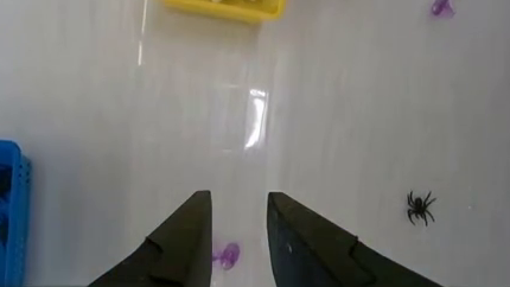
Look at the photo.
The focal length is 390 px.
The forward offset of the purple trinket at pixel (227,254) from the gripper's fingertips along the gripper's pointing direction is 20 centimeters.
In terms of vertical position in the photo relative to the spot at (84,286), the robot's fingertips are further up.
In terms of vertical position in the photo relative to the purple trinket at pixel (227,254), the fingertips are further up.
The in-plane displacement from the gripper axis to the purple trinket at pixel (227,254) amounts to 1 centimeter to the right and 16 centimeters down.
